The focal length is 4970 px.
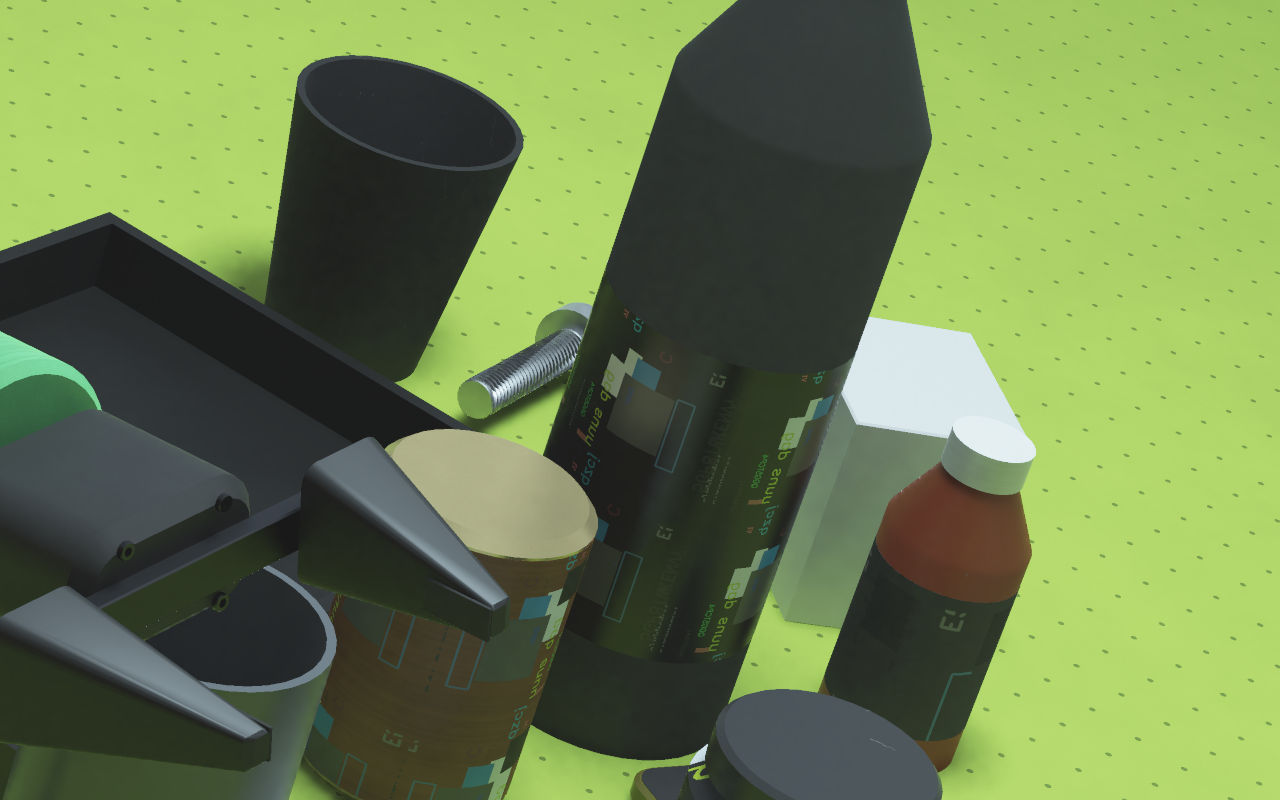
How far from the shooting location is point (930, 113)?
2.254 meters

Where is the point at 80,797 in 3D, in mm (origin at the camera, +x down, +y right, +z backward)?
(116, -163, -1453)

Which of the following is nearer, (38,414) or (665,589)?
(38,414)

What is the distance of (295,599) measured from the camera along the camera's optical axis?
149.3cm

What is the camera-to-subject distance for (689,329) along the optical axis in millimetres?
1615

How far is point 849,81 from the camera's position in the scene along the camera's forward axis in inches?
62.36

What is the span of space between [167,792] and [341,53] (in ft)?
2.373

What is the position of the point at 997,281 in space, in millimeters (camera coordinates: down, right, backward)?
(-50, 152, -2117)

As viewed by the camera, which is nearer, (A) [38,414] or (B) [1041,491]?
(A) [38,414]

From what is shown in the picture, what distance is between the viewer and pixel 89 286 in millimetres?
1861

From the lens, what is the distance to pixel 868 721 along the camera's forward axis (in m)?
1.496

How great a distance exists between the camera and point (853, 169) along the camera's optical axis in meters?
1.587

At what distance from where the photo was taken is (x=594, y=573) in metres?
1.659

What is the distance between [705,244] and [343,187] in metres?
0.254

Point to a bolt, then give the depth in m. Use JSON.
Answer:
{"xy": [528, 364], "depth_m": 1.870}

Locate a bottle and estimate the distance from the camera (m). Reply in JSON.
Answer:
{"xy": [938, 589], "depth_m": 1.698}

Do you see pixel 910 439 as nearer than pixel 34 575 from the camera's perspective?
No

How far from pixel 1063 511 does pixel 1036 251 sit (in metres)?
0.235

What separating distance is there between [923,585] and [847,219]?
0.162 m
